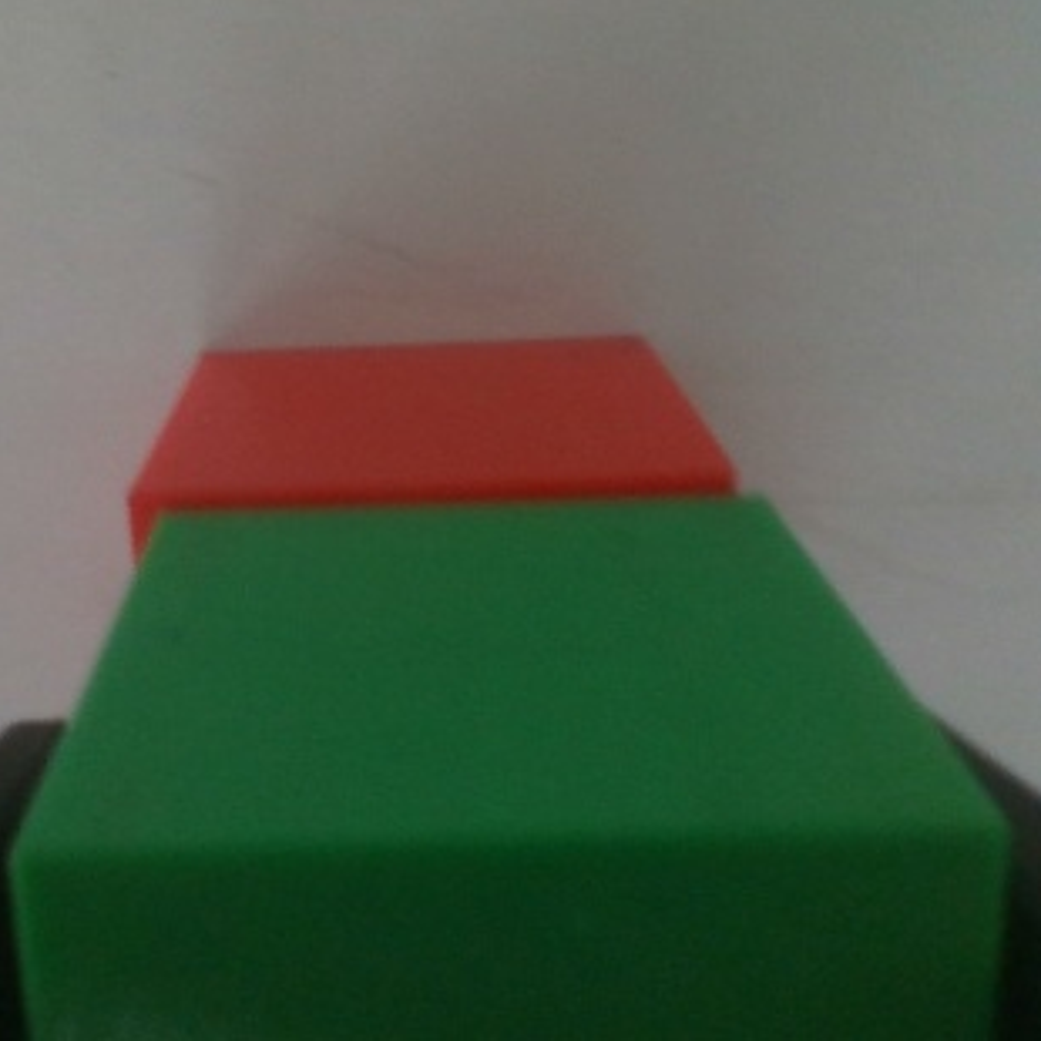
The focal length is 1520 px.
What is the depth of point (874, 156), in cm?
16.7
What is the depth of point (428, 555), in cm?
12.0
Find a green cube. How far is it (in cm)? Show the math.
Pixel: (505, 777)
Opposite edges: (52, 768), (962, 768)
Size in the image = 962 - 52 = 910 px
Physical size ≈ 5.6 cm
Depth = focal length × physical size / size in the image = 1520 × 5.6 / 910 = 9.4 cm
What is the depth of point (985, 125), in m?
0.17
